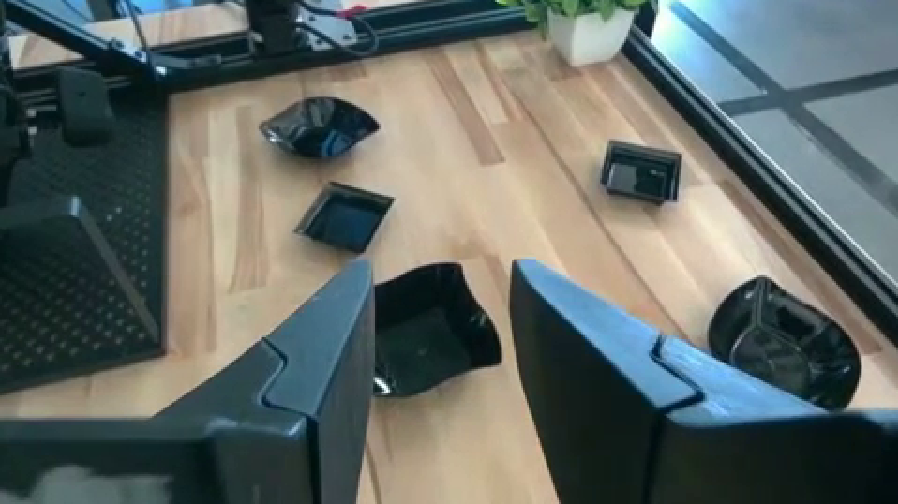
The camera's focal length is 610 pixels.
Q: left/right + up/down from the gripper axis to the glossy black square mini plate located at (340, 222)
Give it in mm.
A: Left: 59 millimeters, down: 145 millimeters
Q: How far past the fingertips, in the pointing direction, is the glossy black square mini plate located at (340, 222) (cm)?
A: Approximately 36.2 centimeters
